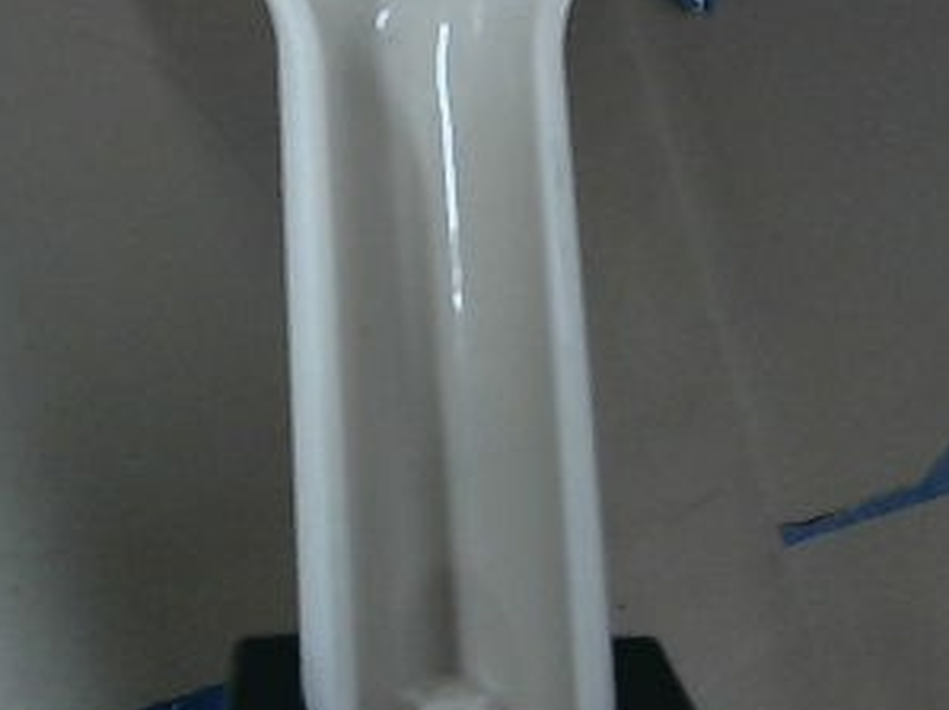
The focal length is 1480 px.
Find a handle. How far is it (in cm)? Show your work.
Pixel: (447, 507)
Edge pixels: (296, 462), (592, 445)
Span in the image = sqrt((592 - 296)^2 + (462 - 445)^2) = 296 px
Real span ≈ 2.9 cm
Depth = focal length * real span / span in the image = 1480 * 2.9 / 296 = 14.5 cm
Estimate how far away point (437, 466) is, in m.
0.149
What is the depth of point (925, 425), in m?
0.312
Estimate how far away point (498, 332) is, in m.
0.150
